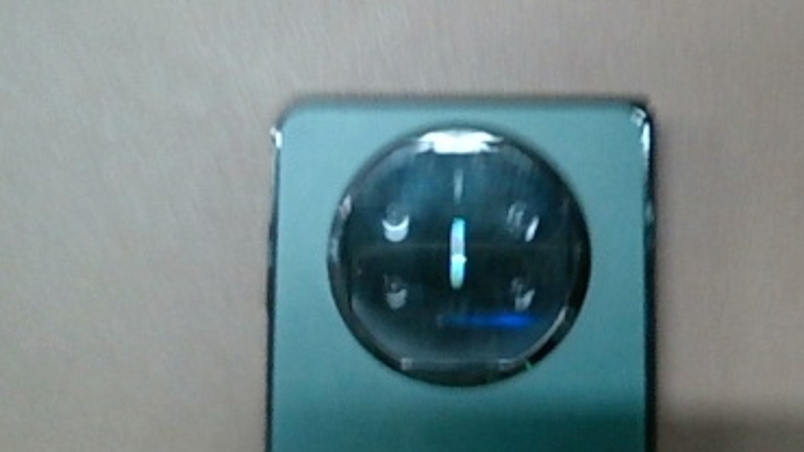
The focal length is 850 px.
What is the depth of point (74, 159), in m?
0.169
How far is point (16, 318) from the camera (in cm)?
16.7
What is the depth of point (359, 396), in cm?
14.9
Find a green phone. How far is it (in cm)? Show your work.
Position in the image: (463, 272)
Edges: (270, 407), (652, 407)
Span in pixels = 652 - 270 = 382 px
Physical span ≈ 6.8 cm
Depth = focal length · physical span / span in pixels = 850 · 6.8 / 382 = 15.1 cm
